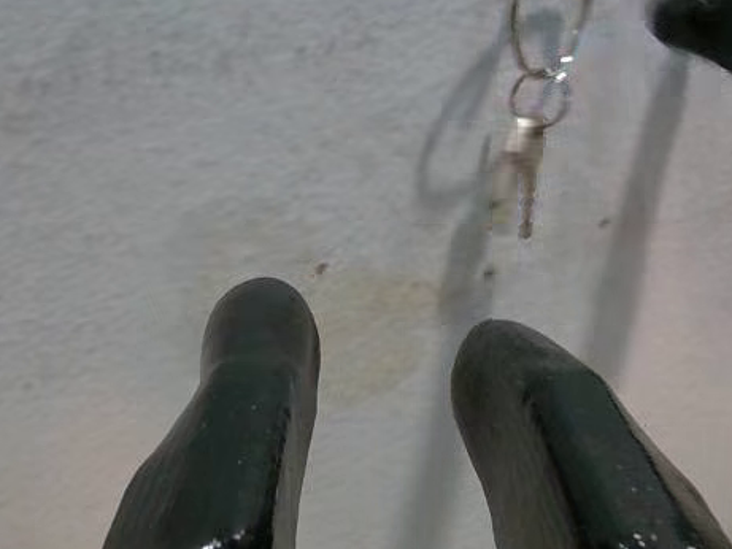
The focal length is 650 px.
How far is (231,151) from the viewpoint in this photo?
168 mm

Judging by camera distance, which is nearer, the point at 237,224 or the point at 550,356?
the point at 550,356

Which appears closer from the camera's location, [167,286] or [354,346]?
[167,286]

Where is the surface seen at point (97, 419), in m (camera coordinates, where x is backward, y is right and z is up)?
(-0.182, -0.077, -0.042)

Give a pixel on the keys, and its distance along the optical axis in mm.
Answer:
(537, 94), 199 mm

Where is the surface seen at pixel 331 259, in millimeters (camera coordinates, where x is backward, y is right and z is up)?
(-194, -11, 4)

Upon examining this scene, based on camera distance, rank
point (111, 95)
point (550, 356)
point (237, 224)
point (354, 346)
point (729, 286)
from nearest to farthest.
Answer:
point (550, 356)
point (111, 95)
point (237, 224)
point (354, 346)
point (729, 286)

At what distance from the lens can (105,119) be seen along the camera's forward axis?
15.1 cm

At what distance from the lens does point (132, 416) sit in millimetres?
186

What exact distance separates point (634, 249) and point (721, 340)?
80 millimetres

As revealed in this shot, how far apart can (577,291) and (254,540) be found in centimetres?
20.5

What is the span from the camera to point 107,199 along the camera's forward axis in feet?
0.522

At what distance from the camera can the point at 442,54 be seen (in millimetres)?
180

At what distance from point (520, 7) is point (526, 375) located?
0.144 metres

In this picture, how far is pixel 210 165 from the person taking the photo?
16.7 cm

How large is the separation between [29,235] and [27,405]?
49 mm

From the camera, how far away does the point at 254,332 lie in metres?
0.086

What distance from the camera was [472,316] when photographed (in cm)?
22.7
